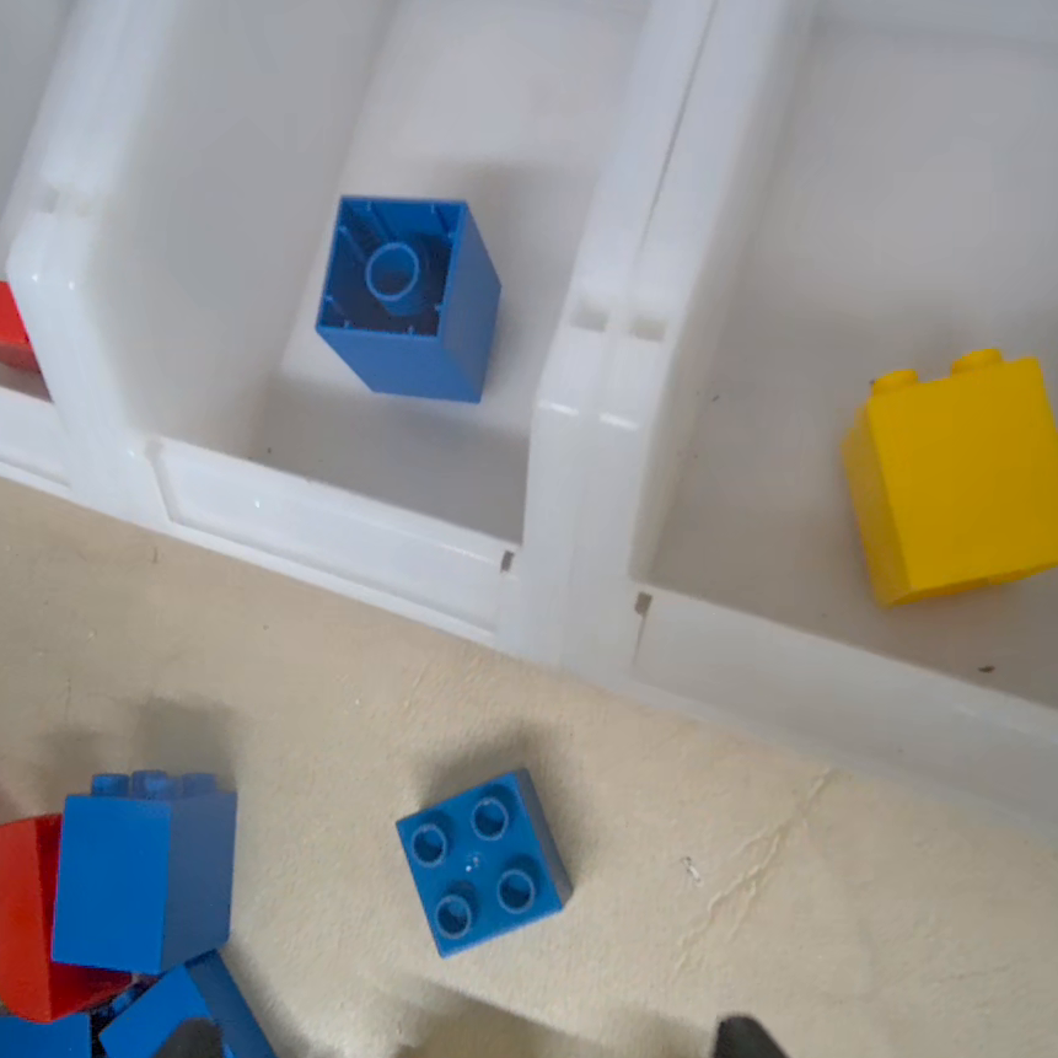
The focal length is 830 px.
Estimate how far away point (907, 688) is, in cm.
15.5
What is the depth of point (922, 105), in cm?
20.6
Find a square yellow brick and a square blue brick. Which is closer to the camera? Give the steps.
Square yellow brick: pixel (951, 447), depth ≈ 16.7 cm
Square blue brick: pixel (411, 273), depth ≈ 20.2 cm
Comparison: 16.7 < 20.2
Closer to the camera: square yellow brick
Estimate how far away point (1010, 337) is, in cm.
19.6
